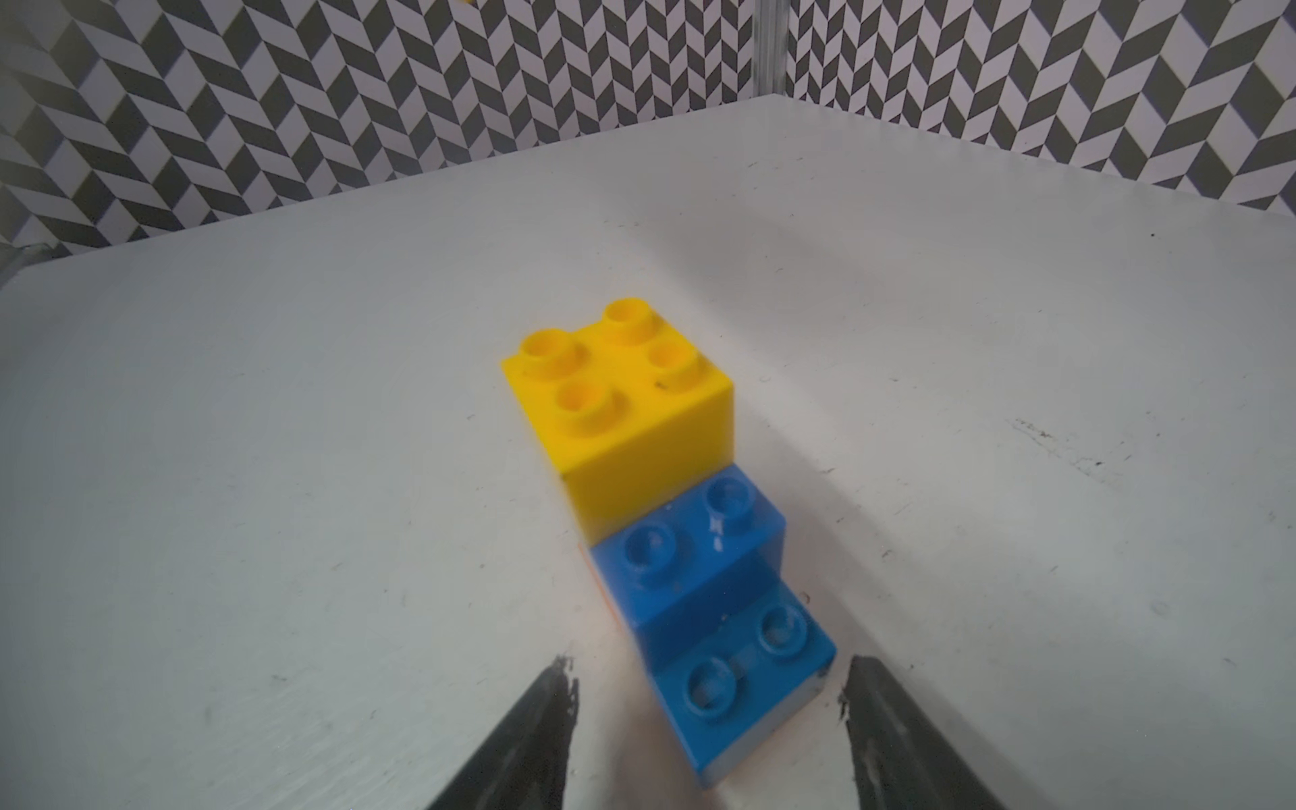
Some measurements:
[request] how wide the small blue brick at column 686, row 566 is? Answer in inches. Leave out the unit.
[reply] 1.3
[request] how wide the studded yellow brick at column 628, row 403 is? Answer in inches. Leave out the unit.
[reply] 1.3
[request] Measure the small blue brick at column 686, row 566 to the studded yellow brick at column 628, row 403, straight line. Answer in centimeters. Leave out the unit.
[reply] 2.9
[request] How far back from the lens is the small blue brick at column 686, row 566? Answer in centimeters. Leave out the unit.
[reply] 8.1
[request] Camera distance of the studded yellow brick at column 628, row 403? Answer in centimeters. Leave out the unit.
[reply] 8.0
